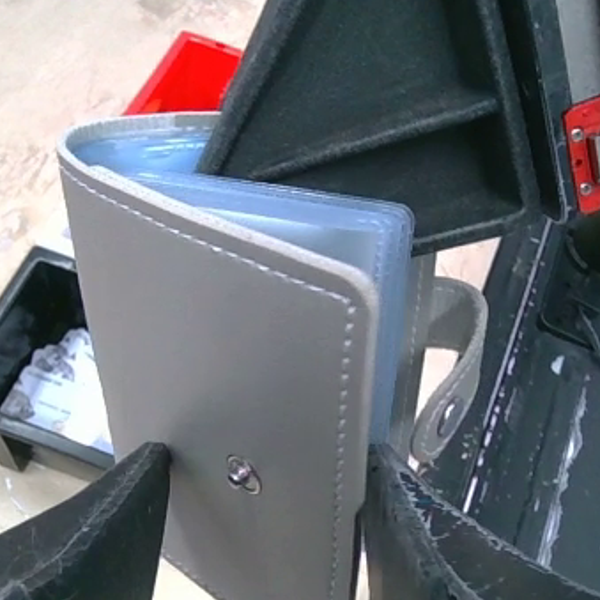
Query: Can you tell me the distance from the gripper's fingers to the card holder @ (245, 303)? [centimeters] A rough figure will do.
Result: Approximately 5 centimeters.
